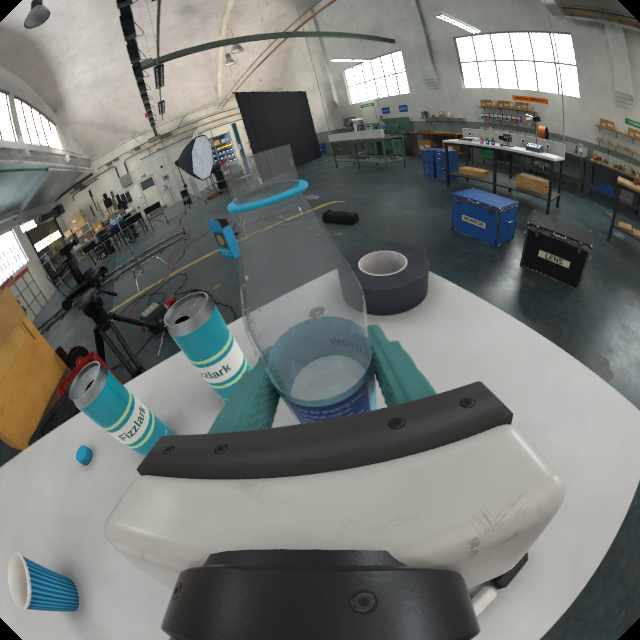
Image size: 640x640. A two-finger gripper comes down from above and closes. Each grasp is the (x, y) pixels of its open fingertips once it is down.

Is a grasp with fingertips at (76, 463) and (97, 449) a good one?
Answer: Yes

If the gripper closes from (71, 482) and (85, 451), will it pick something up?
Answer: No

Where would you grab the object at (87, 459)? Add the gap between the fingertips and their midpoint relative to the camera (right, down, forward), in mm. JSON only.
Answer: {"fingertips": [[80, 469], [92, 443]], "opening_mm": 54, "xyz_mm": [-387, 227, 272]}

